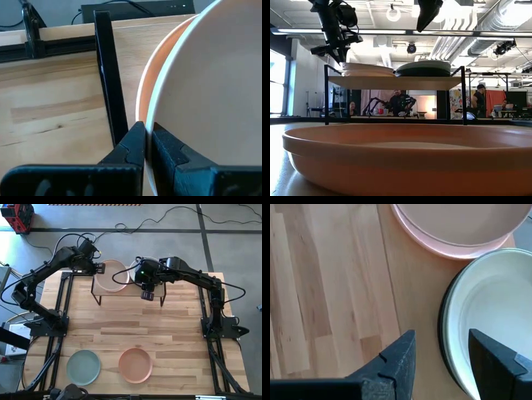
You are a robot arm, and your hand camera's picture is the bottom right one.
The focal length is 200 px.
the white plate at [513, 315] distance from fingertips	181 mm
